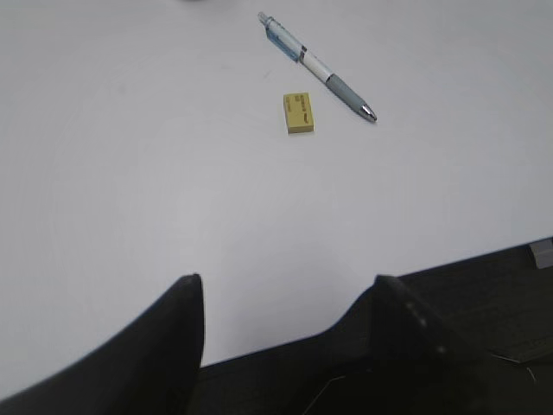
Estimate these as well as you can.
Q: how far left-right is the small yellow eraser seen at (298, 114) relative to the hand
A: Right 0.6 inches.
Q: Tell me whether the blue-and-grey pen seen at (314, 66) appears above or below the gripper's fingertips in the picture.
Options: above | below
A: above
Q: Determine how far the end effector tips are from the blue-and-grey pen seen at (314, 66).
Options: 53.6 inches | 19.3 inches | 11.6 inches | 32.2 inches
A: 11.6 inches
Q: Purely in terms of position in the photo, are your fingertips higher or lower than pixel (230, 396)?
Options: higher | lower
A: higher
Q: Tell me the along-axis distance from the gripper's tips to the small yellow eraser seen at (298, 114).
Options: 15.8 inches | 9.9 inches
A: 9.9 inches
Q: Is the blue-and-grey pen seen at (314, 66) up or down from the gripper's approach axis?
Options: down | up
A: up
